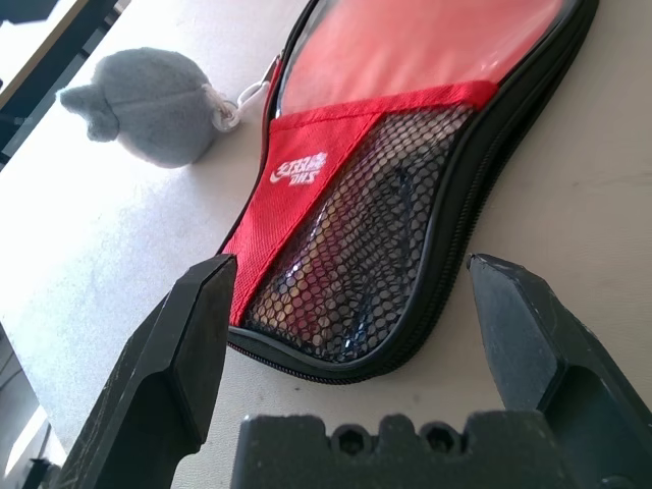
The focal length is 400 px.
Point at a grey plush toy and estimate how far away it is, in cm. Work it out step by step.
Location: (163, 107)
Opposite edges: (113, 140), (196, 63)
Size in pixels = √((196 - 113)² + (140 - 63)²) = 113 px
True size ≈ 7.9 cm
Distance from the camera = focal length × true size / size in pixels = 400 × 7.9 / 113 = 28.0 cm
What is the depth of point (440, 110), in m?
0.174
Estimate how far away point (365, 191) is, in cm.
17.9
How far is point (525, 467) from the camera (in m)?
0.054
